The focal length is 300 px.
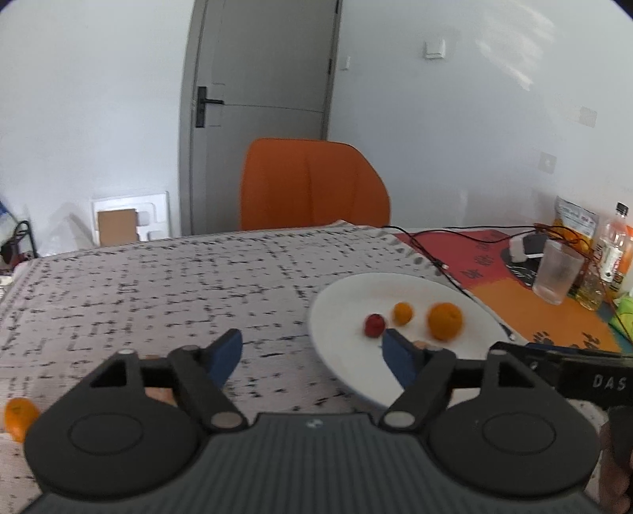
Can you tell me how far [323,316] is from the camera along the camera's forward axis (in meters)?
0.274

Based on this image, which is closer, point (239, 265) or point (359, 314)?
point (359, 314)

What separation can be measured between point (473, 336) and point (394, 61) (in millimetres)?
1305

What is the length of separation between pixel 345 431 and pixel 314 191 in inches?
32.36

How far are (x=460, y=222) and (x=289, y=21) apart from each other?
1.473 meters

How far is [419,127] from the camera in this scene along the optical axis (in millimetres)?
1052

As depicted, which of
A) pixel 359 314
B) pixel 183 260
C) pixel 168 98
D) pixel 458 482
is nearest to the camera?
pixel 458 482

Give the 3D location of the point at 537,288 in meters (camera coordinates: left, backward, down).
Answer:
(-0.420, -0.434, 0.046)

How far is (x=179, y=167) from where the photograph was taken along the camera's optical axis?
4.717 ft

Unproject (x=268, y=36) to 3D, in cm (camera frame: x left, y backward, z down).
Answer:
(25.9, -128.8, -129.2)

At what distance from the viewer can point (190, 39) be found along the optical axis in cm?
112.1

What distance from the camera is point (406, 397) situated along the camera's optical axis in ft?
0.224

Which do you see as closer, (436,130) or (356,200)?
(356,200)

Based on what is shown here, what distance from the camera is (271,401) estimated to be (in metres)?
0.213

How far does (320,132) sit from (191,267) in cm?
158.2

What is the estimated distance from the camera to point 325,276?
39.6cm

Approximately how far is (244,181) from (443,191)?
733 mm

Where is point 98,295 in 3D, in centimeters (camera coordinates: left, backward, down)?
(26.6, -29.1, 3.8)

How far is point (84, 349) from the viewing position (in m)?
0.211

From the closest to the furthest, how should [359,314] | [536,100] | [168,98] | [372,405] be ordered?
[372,405], [359,314], [536,100], [168,98]

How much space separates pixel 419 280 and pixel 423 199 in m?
0.866

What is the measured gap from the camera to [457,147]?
90.3 cm

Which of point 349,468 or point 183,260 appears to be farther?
point 183,260
